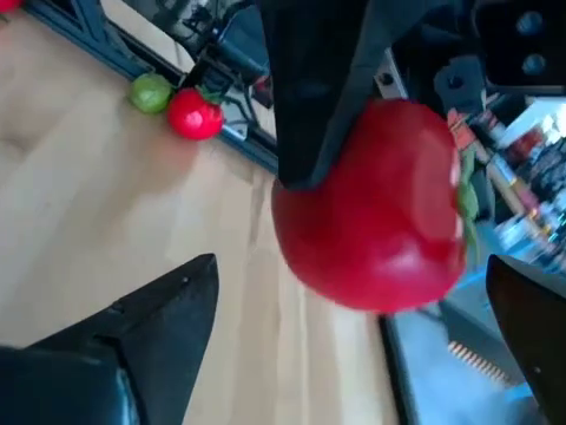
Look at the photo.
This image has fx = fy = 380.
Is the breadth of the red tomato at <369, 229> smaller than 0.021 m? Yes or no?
no
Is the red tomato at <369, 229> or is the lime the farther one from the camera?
the lime
